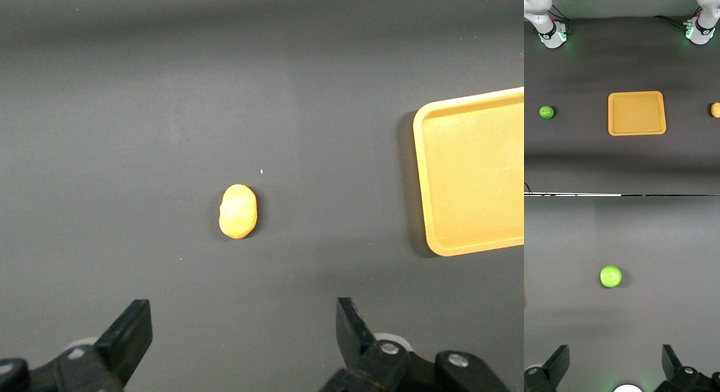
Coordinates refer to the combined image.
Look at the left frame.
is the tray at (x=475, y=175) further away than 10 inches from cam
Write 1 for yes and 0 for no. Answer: 1
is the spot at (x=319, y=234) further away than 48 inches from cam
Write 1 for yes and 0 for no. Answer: 0
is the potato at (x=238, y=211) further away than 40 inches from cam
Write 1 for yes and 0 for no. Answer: 0
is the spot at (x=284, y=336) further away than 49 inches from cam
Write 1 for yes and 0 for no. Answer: 0
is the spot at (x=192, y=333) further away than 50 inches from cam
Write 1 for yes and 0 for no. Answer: 0
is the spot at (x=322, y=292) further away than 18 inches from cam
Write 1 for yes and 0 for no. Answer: 1
